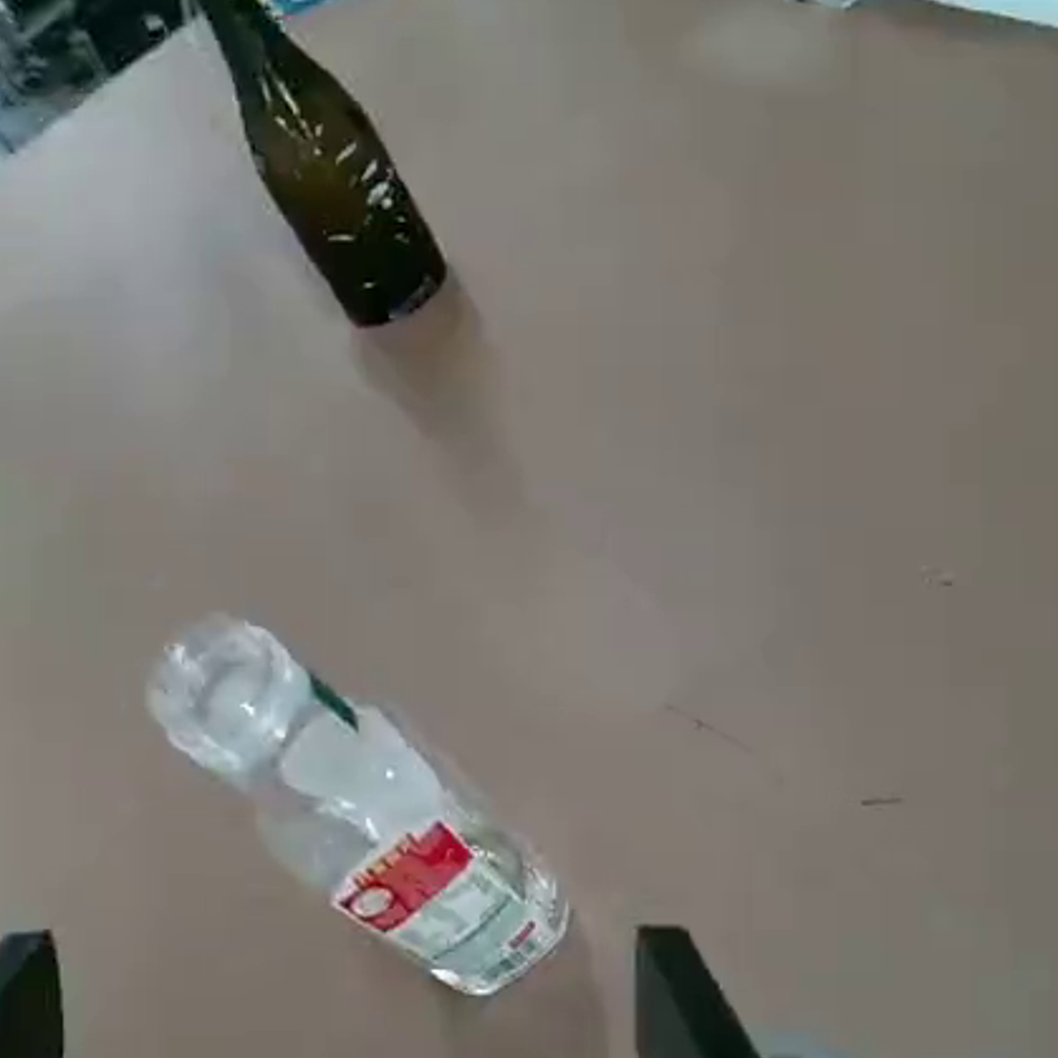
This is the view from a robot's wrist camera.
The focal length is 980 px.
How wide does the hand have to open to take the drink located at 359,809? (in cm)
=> 5.6 cm
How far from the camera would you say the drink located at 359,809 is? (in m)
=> 0.297 m
